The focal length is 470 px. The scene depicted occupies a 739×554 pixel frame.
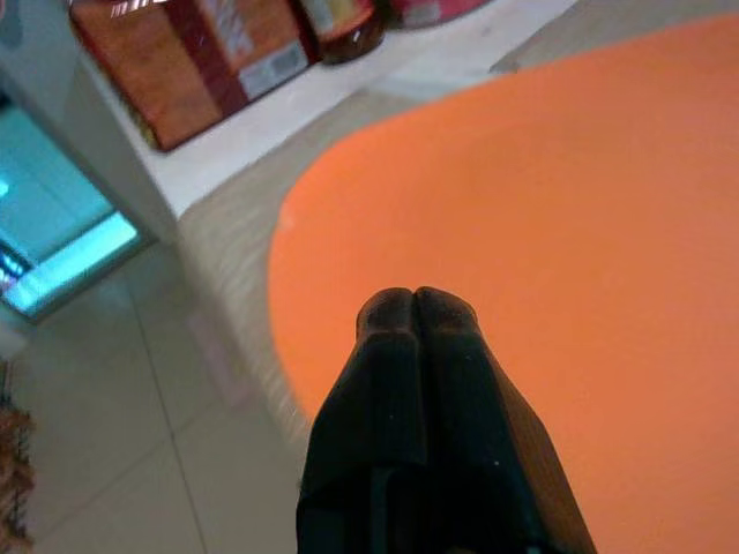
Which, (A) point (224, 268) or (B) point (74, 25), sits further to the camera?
(B) point (74, 25)

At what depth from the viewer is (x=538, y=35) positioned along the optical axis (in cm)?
30.0

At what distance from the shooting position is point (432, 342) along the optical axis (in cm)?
7.4

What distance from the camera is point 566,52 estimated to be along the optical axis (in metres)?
0.27

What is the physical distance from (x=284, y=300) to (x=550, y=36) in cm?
24.3

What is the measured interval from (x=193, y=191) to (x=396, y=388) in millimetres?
318

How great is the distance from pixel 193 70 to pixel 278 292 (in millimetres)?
287

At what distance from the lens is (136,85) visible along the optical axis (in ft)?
1.25

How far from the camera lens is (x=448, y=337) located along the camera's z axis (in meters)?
0.07

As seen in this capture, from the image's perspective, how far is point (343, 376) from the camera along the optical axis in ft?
0.23

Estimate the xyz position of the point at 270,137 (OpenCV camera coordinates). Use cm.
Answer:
(-7.9, -10.7, 35.8)

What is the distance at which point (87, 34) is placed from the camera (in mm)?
352

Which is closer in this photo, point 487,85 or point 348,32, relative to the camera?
point 487,85

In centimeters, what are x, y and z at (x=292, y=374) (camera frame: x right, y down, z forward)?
(-3.0, 3.8, 17.7)

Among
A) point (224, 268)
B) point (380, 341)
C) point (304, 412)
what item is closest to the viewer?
point (380, 341)

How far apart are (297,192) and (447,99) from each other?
0.10 m

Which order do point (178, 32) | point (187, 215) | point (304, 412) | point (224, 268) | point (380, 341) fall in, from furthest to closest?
point (178, 32) → point (187, 215) → point (224, 268) → point (304, 412) → point (380, 341)

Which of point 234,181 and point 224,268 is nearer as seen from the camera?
point 224,268

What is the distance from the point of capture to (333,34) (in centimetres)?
39.3

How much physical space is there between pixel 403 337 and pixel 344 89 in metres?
0.34

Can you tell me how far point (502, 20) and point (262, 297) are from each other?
0.933 feet

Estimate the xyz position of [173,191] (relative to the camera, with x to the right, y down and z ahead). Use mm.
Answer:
(-154, -66, 357)

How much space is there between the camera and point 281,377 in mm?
179
